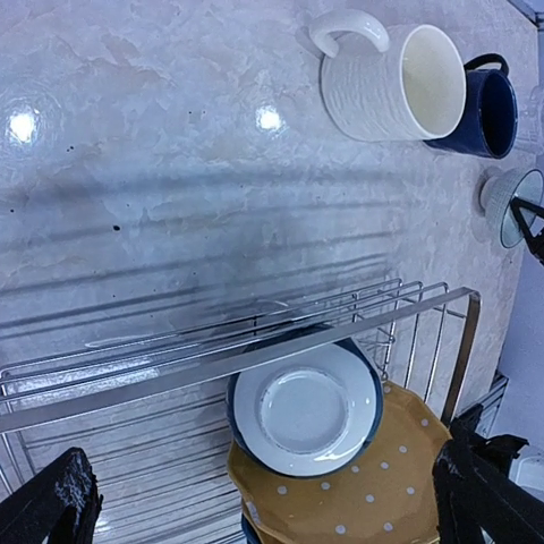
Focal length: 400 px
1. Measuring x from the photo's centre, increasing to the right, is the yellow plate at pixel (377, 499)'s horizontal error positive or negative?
positive
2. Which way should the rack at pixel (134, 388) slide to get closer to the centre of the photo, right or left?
right
